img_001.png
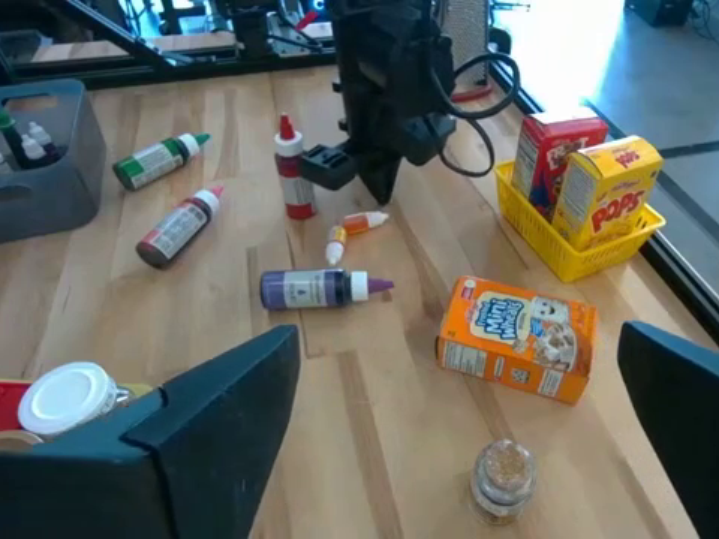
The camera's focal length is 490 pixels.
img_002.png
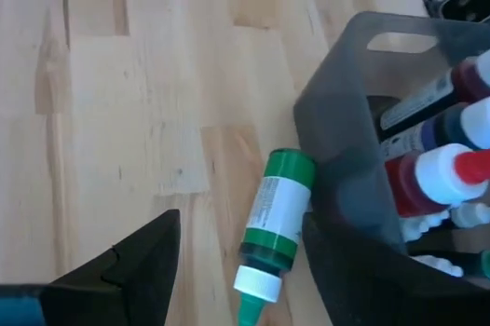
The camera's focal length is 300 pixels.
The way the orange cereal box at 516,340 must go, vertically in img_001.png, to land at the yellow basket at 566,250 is up.
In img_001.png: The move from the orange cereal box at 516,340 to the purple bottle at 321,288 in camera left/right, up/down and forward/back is 6.5 in to the left, 1.5 in up and 1.9 in forward.
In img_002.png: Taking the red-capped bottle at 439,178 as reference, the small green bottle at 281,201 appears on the left side in the photo.
